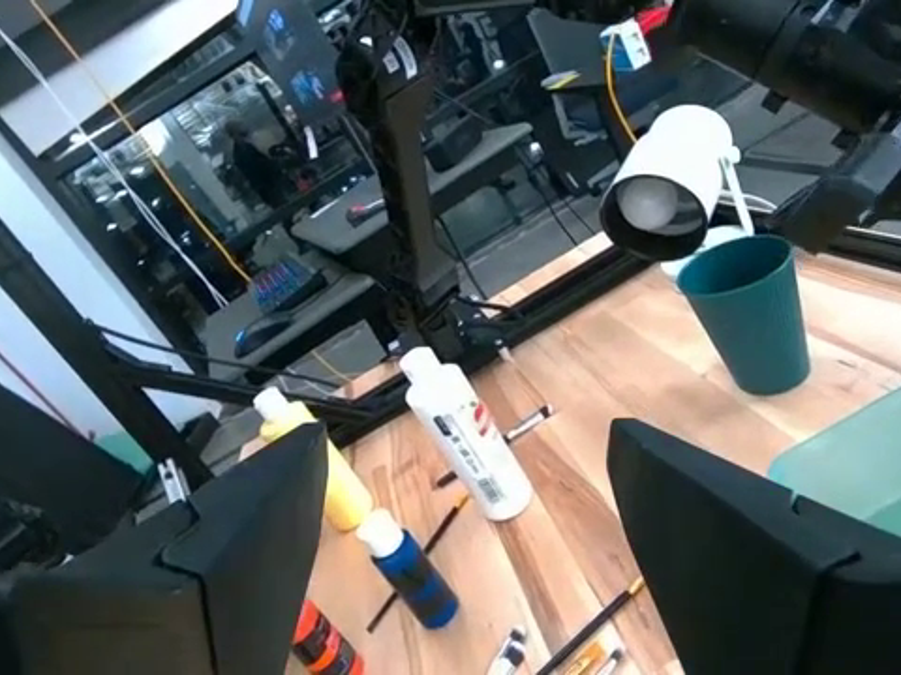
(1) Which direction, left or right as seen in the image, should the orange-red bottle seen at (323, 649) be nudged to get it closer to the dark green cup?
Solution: right
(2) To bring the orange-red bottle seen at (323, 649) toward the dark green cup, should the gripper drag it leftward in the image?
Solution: no
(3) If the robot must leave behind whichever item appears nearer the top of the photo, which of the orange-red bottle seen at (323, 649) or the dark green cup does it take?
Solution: the orange-red bottle
